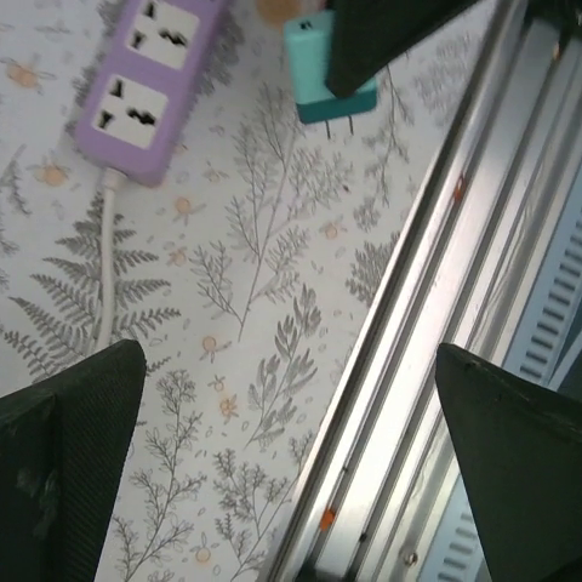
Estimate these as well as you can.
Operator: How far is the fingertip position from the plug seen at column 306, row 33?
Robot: approx. 15.1cm
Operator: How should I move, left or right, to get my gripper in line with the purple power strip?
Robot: left
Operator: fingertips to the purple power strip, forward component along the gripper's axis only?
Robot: approx. 17.5cm
